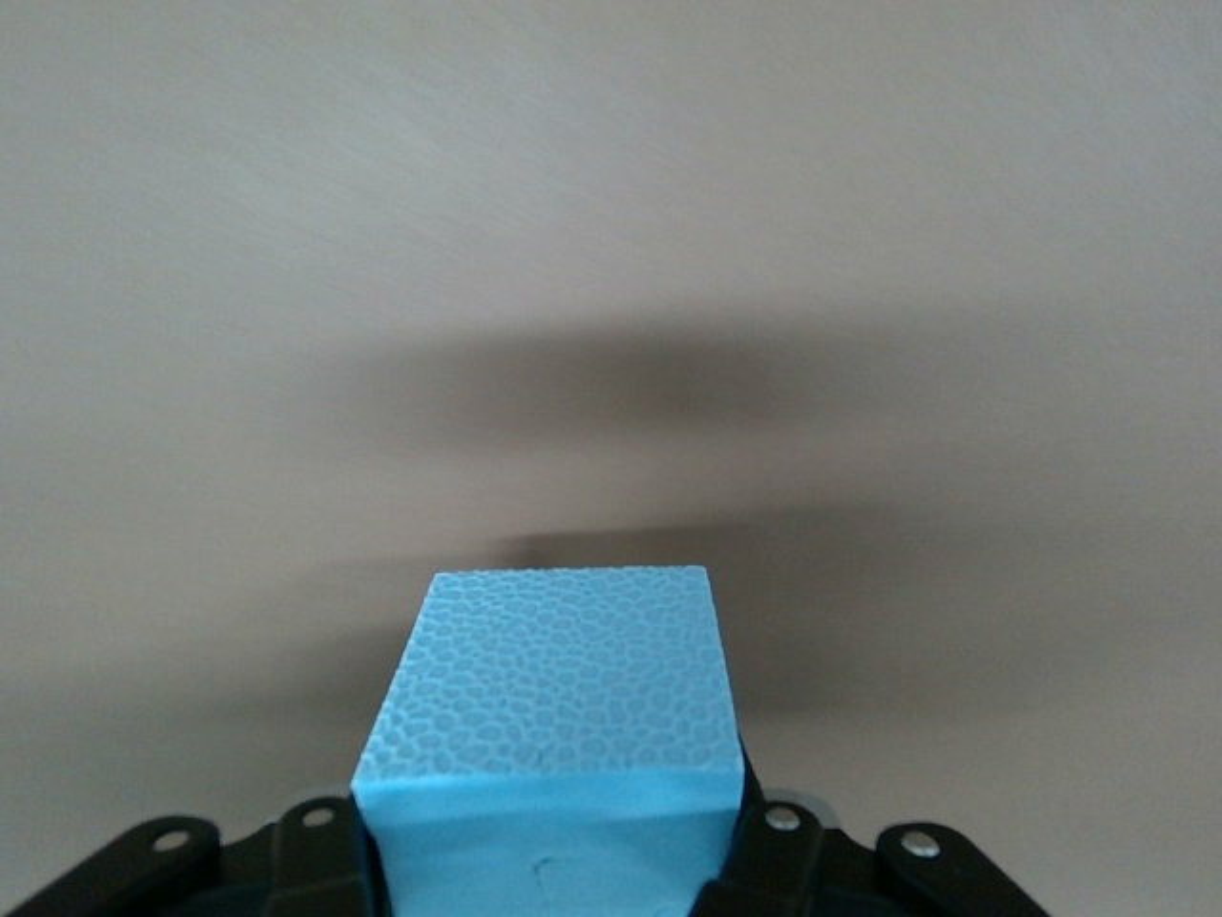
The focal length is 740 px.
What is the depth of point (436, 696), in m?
0.13
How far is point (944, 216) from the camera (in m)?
0.19
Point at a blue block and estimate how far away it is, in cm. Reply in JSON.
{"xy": [548, 768], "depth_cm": 11.8}
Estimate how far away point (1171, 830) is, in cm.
25.9
